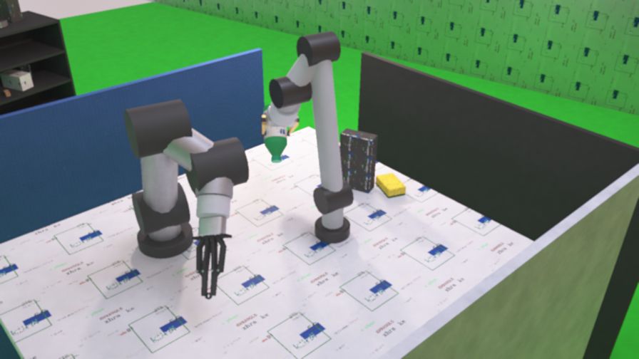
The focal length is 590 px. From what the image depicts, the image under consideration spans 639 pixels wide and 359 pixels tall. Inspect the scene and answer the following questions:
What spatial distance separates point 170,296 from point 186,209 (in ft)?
0.704

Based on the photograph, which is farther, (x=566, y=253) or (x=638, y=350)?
(x=638, y=350)

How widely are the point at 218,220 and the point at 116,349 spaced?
33.0 cm

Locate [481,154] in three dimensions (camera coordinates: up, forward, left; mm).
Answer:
(79, 1870, -516)

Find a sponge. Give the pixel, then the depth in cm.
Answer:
[390, 185], 168.1 cm

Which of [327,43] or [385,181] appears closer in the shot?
[327,43]

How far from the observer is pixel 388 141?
2.172 metres

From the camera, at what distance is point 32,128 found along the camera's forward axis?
1694 mm

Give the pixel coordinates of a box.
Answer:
(358, 159)

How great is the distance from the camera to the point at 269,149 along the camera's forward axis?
163.3cm

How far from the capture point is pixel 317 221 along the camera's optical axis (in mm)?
1514

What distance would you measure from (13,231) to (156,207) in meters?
0.691

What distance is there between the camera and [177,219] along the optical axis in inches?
55.66

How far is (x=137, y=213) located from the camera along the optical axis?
1.405 metres

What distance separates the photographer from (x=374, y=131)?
2.209 metres

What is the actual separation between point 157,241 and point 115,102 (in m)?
0.611

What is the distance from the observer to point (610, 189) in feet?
3.797

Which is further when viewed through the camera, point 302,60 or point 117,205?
point 117,205

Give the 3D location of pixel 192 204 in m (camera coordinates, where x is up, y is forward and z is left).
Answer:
(-0.069, 1.643, 0.357)
